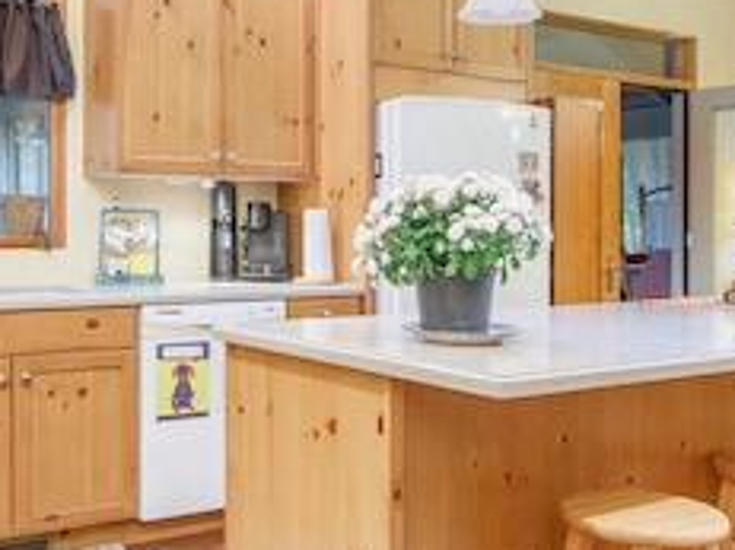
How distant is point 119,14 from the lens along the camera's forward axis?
3.83m

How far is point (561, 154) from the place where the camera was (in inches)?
211

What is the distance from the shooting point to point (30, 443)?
133 inches

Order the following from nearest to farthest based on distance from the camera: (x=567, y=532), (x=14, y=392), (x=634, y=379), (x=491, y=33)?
1. (x=634, y=379)
2. (x=567, y=532)
3. (x=14, y=392)
4. (x=491, y=33)

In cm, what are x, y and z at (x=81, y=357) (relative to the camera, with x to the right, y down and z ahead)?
(-106, 30, 348)

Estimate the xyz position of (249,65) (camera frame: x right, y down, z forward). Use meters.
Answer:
(-0.53, -0.93, 4.25)

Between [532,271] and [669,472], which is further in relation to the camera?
[532,271]

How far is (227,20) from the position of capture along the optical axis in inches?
164

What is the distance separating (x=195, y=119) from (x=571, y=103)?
2.29 meters

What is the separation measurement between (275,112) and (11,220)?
1254 mm

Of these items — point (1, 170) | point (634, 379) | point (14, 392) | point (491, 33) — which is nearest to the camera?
point (634, 379)

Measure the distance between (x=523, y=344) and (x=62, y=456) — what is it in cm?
201

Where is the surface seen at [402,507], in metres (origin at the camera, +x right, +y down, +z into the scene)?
(0.06, 0.46, 1.97)

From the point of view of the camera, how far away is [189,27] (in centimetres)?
403

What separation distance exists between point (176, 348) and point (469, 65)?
6.57 feet

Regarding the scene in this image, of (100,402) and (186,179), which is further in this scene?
(186,179)

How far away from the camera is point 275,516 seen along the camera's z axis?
227 cm

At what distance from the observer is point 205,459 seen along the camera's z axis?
3785 millimetres

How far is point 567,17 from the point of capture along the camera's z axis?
603cm

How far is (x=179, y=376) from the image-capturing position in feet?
12.2

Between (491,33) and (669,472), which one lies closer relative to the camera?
(669,472)

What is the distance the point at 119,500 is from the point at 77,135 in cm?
156

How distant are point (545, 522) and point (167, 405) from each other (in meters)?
1.82
